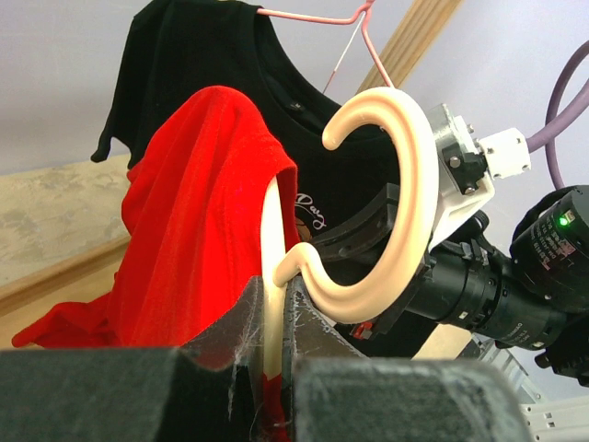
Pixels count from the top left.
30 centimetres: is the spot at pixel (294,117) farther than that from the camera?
yes
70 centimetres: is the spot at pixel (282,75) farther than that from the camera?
no
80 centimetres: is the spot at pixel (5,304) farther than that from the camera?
no
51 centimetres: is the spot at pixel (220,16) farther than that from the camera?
no
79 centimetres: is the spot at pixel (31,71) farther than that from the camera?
no
